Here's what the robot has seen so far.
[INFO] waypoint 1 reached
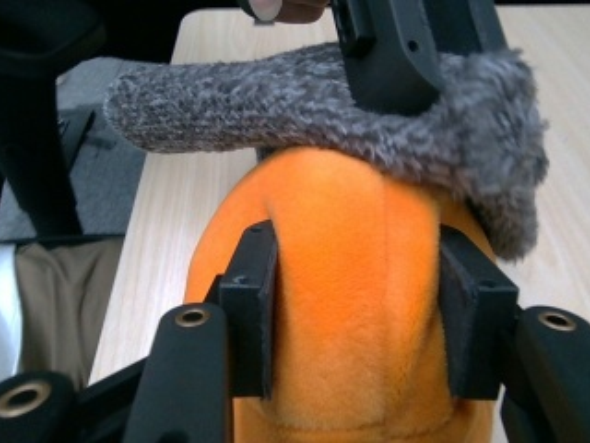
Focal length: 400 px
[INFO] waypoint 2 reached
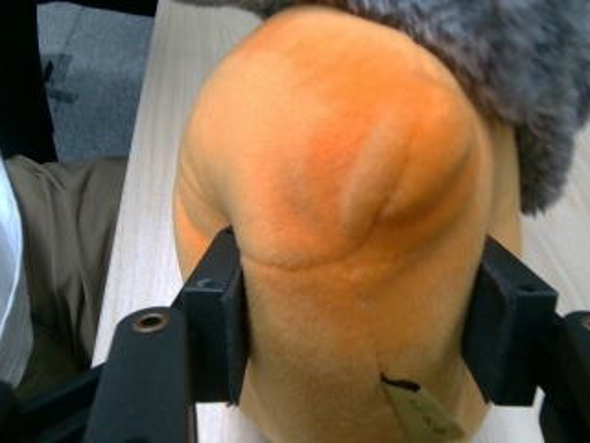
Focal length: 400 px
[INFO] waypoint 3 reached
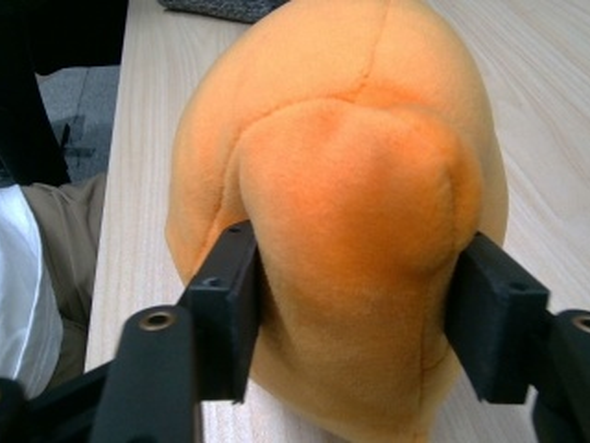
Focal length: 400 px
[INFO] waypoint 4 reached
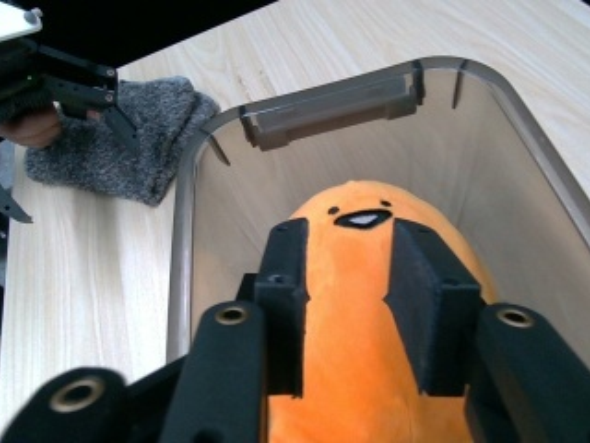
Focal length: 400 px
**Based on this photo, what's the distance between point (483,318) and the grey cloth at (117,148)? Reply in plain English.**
Somewhere around 370 mm.

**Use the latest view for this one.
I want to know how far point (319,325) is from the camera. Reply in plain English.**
Somewhere near 165 mm.

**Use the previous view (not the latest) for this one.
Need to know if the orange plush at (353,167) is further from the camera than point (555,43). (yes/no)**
no

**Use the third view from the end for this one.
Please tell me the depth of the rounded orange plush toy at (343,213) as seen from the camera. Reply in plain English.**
I'd say 68 mm.

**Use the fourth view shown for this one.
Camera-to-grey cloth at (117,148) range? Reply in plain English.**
About 372 mm from the camera.

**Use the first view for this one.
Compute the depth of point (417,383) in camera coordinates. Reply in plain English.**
It's about 78 mm away.

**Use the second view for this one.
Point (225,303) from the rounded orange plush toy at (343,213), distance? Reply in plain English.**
Roughly 26 mm.

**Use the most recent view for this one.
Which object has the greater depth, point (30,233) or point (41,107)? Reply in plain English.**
Point (30,233), I'd say.

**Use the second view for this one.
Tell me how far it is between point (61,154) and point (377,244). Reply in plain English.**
It comes to 1219 mm.

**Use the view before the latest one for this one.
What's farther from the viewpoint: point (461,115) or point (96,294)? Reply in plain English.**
point (96,294)

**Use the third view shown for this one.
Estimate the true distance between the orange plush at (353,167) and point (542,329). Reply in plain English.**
It's about 43 mm.

